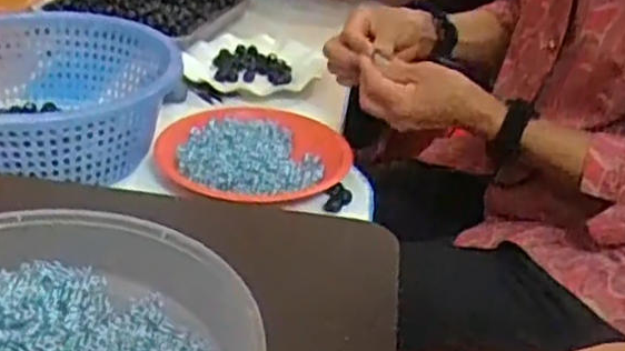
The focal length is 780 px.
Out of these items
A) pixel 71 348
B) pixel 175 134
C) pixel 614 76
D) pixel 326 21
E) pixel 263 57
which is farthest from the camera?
pixel 326 21

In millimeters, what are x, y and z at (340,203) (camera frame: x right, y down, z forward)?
(28, 28, 771)

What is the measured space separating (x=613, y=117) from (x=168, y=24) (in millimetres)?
637

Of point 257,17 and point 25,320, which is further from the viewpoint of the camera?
point 257,17

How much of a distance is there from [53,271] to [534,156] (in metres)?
0.503

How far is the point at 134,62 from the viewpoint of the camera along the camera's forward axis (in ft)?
2.965

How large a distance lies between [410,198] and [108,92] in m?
0.398

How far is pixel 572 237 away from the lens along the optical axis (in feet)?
2.658

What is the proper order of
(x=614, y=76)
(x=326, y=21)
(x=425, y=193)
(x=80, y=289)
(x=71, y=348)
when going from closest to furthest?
(x=71, y=348), (x=80, y=289), (x=614, y=76), (x=425, y=193), (x=326, y=21)

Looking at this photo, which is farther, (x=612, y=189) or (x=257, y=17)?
(x=257, y=17)

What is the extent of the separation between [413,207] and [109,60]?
1.382 feet

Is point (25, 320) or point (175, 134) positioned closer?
point (25, 320)

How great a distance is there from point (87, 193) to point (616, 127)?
511mm

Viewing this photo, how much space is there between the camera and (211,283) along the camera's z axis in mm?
434

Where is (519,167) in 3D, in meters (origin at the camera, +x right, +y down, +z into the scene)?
(0.220, -0.009, 0.842)

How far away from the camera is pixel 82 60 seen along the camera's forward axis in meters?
0.922

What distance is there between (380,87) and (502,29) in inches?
10.76

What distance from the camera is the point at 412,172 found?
989 millimetres

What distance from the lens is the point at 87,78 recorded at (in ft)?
3.028

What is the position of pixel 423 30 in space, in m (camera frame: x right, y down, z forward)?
(0.130, -0.171, 0.930)

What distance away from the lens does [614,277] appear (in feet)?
2.613

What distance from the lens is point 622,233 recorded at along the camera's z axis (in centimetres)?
76.8

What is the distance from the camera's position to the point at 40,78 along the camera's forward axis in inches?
36.18
